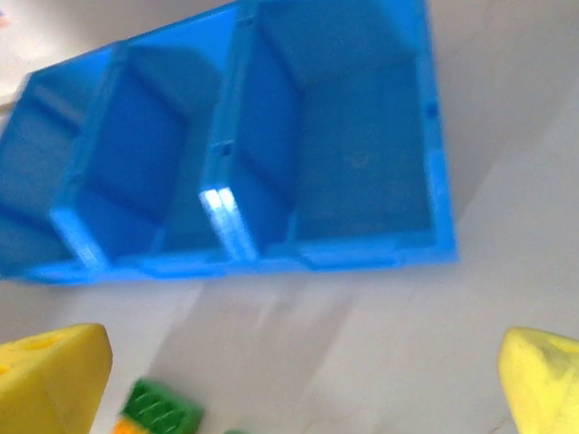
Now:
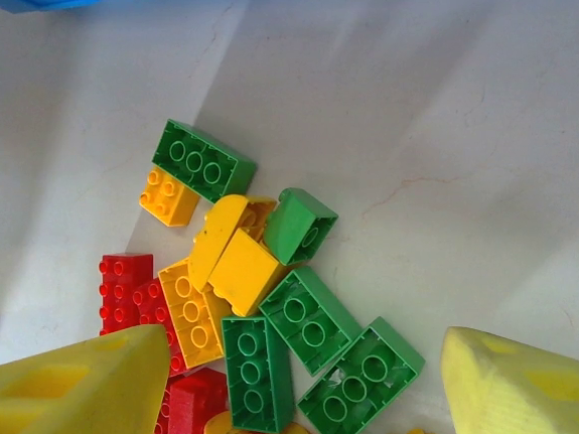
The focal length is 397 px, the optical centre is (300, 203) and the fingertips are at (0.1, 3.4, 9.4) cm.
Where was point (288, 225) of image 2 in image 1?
out of view
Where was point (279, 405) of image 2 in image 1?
out of view
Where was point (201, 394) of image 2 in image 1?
out of view
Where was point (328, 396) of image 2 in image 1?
out of view
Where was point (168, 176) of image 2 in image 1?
[131, 427]
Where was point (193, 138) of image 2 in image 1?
[154, 394]
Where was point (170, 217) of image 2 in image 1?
out of view
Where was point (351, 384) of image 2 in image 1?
out of view
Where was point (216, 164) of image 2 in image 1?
[170, 414]
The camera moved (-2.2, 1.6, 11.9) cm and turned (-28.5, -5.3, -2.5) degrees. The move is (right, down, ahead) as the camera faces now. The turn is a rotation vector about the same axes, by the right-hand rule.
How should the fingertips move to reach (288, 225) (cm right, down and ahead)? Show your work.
Match in image 1: out of view, so can't triangulate
Depth ≈ 20.7 cm
Right of the camera = (x − centre x) × depth ÷ focal length = (288 − 300) × 20.7 ÷ 397 = -0.6 cm
Down from the camera = (y − centre y) × depth ÷ focal length = (225 − 203) × 20.7 ÷ 397 = 1.1 cm
From the fingertips = (right, down, depth) − fingertips = (-0.6, 1.1, 20.7) − (0.1, 3.4, 9.4) = (-0.7, -2.3, 11.3) cm
Would the fingertips close on that exact spot? no
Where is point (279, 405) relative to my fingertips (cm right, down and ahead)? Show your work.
Match in image 1: out of view, so can't triangulate
Depth ≈ 21.7 cm
Right of the camera = (x − centre x) × depth ÷ focal length = (279 − 300) × 21.7 ÷ 397 = -1.1 cm
Down from the camera = (y − centre y) × depth ÷ focal length = (405 − 203) × 21.7 ÷ 397 = 11.0 cm
From the fingertips = (right, down, depth) − fingertips = (-1.1, 11.0, 21.7) − (0.1, 3.4, 9.4) = (-1.2, 7.6, 12.3) cm
Would the fingertips close on that exact spot? no
